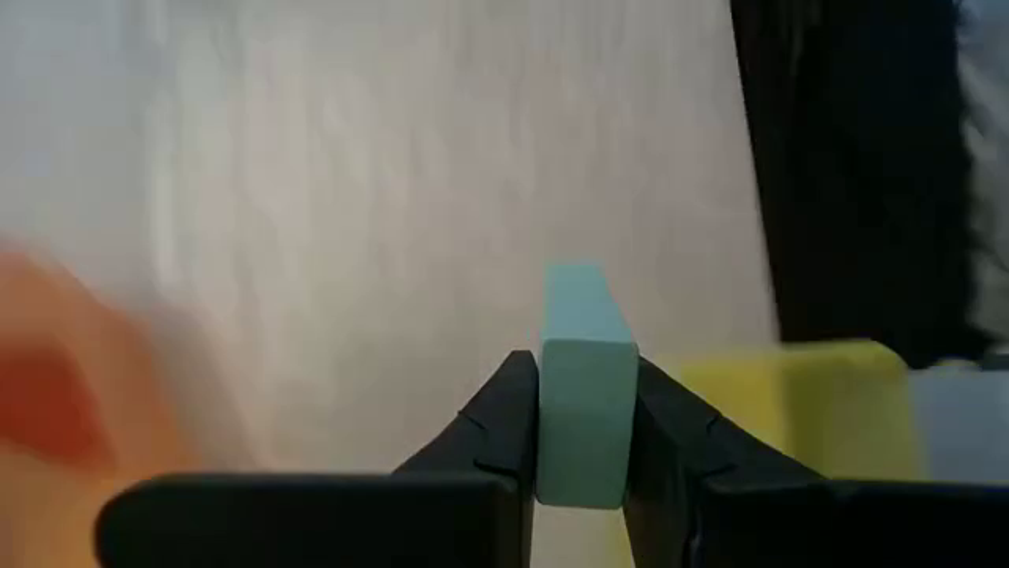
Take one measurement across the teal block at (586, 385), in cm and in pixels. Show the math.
Physical size ≈ 1.5 cm
Endpoints: (540, 383), (636, 389)
Size in the image = √((636 − 540)² + (389 − 383)²) = 96 px
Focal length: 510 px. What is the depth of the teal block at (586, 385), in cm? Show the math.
Depth = focal length × physical size ÷ size in the image = 510 × 1.5 ÷ 96 = 8.0 cm
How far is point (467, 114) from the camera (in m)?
0.27
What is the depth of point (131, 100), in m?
0.22
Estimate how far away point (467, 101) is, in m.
0.27
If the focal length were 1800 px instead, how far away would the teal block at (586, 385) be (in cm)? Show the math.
Depth = focal length × physical size ÷ size in the image = 1800 × 1.5 ÷ 96 = 28.1 cm
